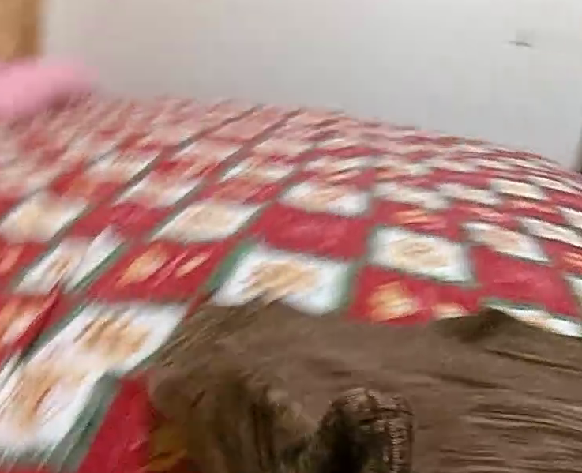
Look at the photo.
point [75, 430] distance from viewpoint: 7.3 inches
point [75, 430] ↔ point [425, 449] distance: 6.0 inches
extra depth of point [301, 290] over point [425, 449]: 5.5 inches
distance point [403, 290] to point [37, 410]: 9.9 inches
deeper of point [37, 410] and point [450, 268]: point [450, 268]
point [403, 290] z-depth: 13.4 inches
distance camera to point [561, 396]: 8.9 inches
